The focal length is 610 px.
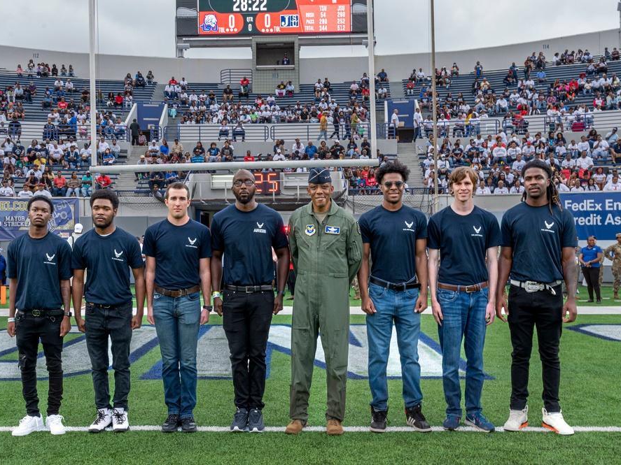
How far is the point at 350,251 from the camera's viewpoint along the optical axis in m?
4.58

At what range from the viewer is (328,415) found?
4403mm

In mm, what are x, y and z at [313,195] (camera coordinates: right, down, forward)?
(21, -278, 4578)

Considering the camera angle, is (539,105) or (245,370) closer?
(245,370)

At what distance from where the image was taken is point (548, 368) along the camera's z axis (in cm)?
446

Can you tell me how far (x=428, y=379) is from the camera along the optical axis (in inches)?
233

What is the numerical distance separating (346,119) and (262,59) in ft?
25.6

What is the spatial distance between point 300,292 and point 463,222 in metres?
1.32

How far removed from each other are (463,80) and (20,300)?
103 feet

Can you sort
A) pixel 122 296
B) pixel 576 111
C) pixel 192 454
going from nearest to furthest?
1. pixel 192 454
2. pixel 122 296
3. pixel 576 111

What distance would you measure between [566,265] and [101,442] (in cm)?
352

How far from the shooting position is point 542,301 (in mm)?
4400

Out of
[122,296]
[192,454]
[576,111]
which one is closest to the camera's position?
[192,454]

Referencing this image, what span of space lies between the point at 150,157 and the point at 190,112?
660 centimetres

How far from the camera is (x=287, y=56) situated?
32.6 metres

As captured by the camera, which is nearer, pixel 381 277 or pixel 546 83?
pixel 381 277

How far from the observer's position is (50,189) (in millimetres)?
20018

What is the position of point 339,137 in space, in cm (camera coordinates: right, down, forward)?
(122, -404, 2588)

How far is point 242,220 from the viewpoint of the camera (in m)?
4.64

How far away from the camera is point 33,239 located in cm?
463

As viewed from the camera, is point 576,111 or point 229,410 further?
point 576,111

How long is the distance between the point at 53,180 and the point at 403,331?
1895 centimetres

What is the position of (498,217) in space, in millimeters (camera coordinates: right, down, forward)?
(5506, -450, 17863)
